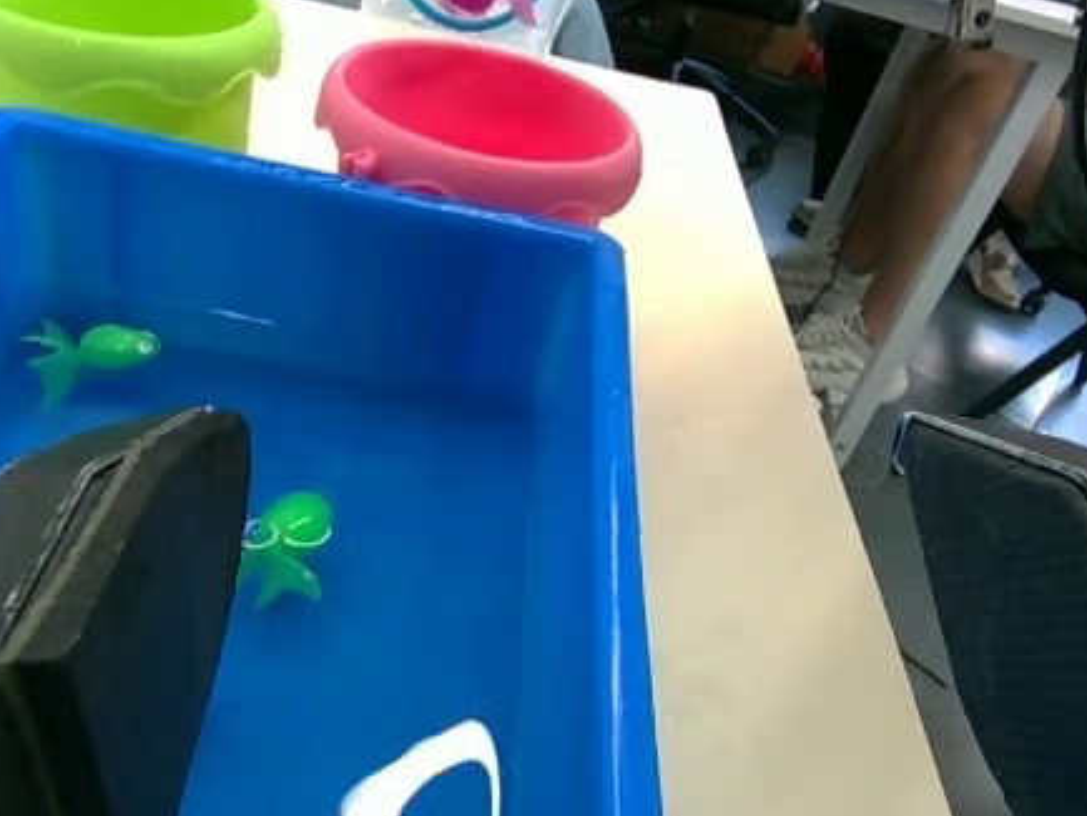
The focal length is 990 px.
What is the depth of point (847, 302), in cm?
167.3
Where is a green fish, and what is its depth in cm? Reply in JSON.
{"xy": [297, 526], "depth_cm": 25.3}
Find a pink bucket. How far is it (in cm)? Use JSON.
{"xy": [448, 119], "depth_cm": 39.2}
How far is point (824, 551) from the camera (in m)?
0.336
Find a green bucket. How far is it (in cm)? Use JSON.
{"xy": [129, 48], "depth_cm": 30.9}
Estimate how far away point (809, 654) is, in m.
0.294
